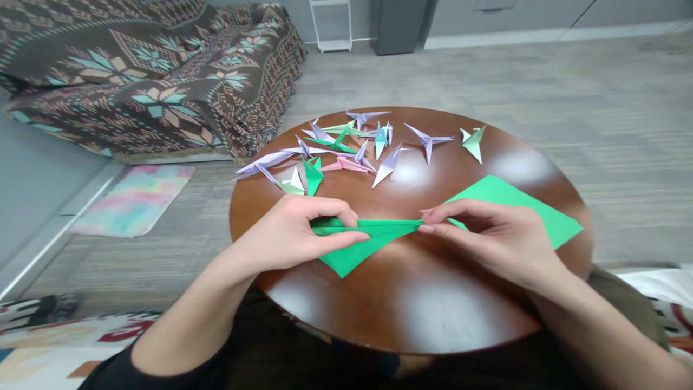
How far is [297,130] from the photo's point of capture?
40.5 centimetres

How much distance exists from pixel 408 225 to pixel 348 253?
0.266 ft

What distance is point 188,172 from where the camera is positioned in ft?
3.968

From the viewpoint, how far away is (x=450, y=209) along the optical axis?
0.542 ft

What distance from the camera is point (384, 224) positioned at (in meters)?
0.183

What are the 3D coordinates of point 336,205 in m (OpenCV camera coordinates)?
(-0.016, 0.012, 0.159)

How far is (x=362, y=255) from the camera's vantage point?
7.79 inches

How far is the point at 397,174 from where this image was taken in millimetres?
1212

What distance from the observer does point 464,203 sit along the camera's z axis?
16.0 centimetres

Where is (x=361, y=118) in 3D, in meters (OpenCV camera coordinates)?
(0.018, -0.238, 0.394)

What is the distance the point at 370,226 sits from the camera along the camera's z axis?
18.3 centimetres

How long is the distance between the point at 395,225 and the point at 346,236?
56 millimetres

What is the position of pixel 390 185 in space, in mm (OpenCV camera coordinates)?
(267, -98, 1247)

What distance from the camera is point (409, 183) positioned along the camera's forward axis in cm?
125.6

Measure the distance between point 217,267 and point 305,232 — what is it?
0.284ft
